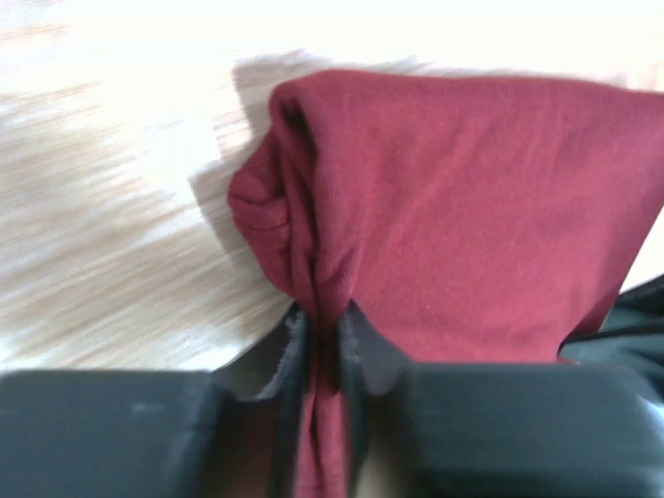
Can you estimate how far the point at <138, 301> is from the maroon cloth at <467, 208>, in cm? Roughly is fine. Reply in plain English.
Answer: The maroon cloth at <467, 208> and the point at <138, 301> sit about 13cm from each other.
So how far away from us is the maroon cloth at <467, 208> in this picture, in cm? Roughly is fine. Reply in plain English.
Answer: In this image, the depth of the maroon cloth at <467, 208> is roughly 17cm.
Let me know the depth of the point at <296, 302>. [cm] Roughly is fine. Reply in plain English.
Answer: The estimated depth of the point at <296, 302> from the camera is 13cm.
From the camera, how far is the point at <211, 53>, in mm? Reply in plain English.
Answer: The point at <211, 53> is at a depth of 102mm.
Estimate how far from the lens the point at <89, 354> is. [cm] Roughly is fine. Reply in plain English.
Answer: Seen from the camera, the point at <89, 354> lies at a depth of 11cm.
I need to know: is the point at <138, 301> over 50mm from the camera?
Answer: yes
